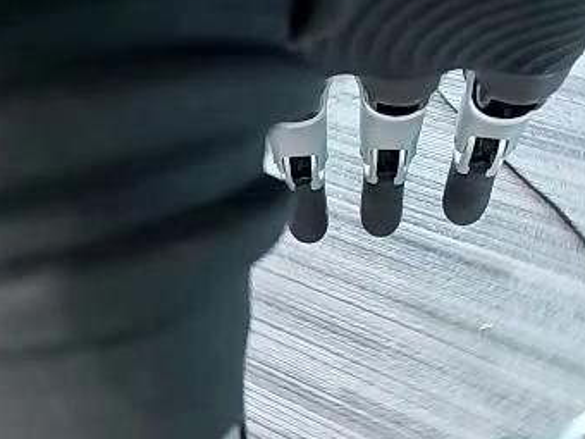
**Question:** Tell me how far it is between the surface at (499, 219) and the surface at (561, 7).
**Answer:** 20.3 inches

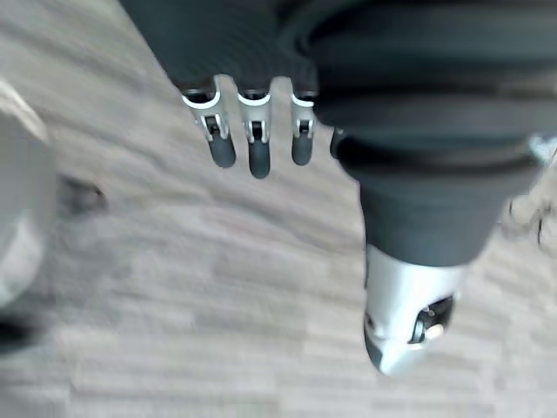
**Question:** Tell me how far it is between the surface at (97, 254) and the surface at (196, 268).
**Answer:** 7.1 inches

